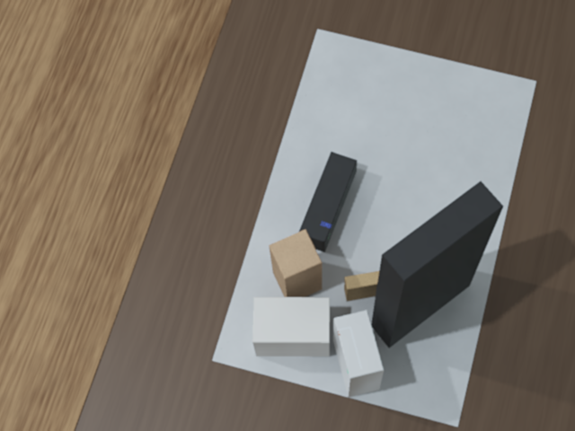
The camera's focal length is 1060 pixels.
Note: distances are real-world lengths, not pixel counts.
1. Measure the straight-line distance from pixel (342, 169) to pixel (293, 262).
151 mm
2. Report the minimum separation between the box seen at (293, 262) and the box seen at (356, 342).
58 mm
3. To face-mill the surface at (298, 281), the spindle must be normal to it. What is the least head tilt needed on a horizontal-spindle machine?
0°
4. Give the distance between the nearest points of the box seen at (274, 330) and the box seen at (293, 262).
10 mm
